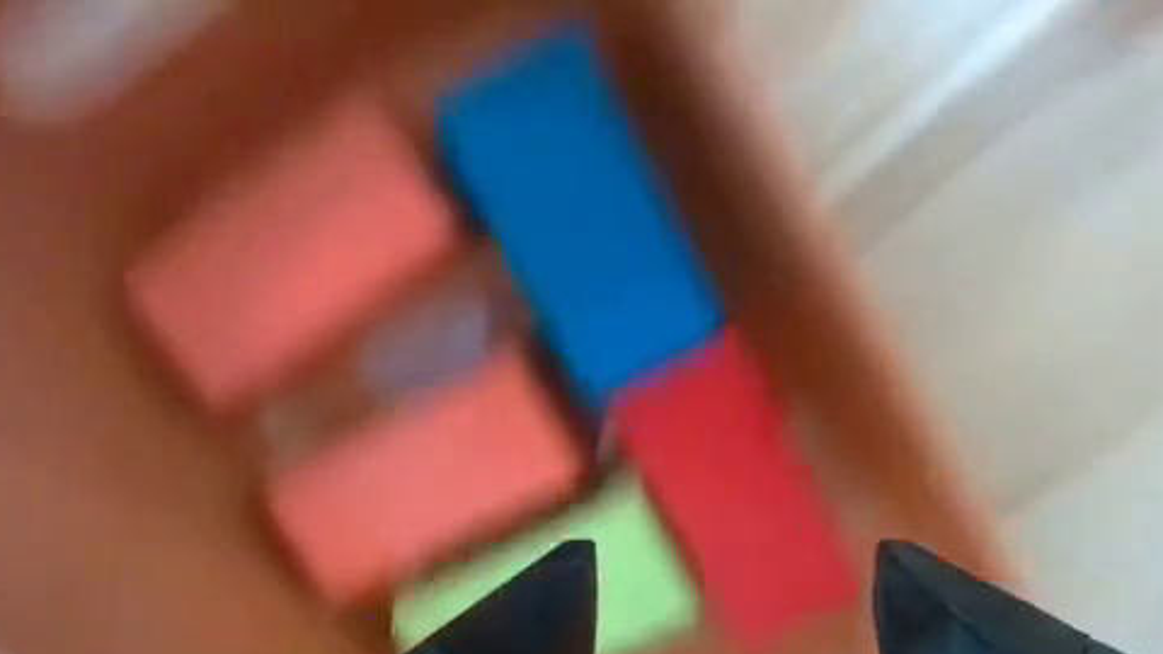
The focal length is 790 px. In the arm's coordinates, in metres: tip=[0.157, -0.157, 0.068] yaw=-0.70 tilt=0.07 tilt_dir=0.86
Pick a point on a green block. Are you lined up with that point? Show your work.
Green block: at (648, 601)
Spot straight below the gripper: (721, 463)
Offset right in the picture: about -0.016 m
Offset up in the picture: about -0.033 m
Picture right, in the arm's axes = (cos(yaw), sin(yaw)) = (cos(-0.70), sin(-0.70)) = (0.765, -0.644)
Picture up, in the arm's axes = (-sin(yaw), cos(yaw)) = (0.644, 0.765)
Move = offset right * picture right + offset up * picture up = -0.016 * (0.765, -0.644) + (-0.033) * (0.644, 0.765) = (-0.033, -0.015) m
New position = tip + move = (0.157, -0.157) + (-0.033, -0.015) = (0.124, -0.172) m
Length of the move = sqrt((-0.033)^2 + (-0.015)^2) = 0.036 m
Lined up (within 0.02 m)? 0.036 >= 0.02, so no
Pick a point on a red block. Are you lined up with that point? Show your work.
Red block: at (701, 420)
Spot straight below the gripper: (721, 463)
Offset right in the picture: about -0.004 m
Offset up in the picture: about 0.010 m
Picture right, in the arm's axes = (cos(yaw), sin(yaw)) = (cos(-0.70), sin(-0.70)) = (0.765, -0.644)
Picture up, in the arm's axes = (-sin(yaw), cos(yaw)) = (0.644, 0.765)
Move = offset right * picture right + offset up * picture up = -0.004 * (0.765, -0.644) + 0.010 * (0.644, 0.765) = (0.003, 0.010) m
New position = tip + move = (0.157, -0.157) + (0.003, 0.010) = (0.160, -0.147) m
Length of the move = sqrt(0.003^2 + 0.010^2) = 0.010 m
Lined up (within 0.02 m)? 0.010 < 0.02, so yes
